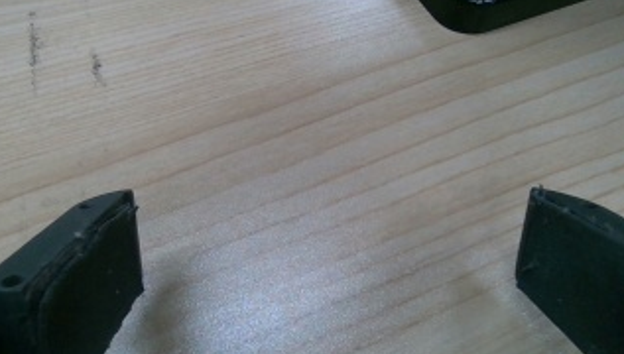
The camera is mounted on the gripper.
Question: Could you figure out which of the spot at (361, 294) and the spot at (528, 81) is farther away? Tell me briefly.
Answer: The spot at (528, 81) is farther.

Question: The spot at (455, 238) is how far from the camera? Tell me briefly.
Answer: Roughly 11.4 cm.

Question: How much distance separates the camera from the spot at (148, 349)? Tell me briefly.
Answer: Looks like 9.8 cm.

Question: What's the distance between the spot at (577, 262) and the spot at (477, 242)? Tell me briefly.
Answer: Close to 3.8 cm.

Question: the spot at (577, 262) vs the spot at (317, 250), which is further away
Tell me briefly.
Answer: The spot at (317, 250) sits farther back.

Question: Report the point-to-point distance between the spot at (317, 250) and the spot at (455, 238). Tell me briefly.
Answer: Close to 3.6 cm.

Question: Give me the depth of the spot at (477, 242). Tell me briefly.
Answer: Looks like 11.4 cm.

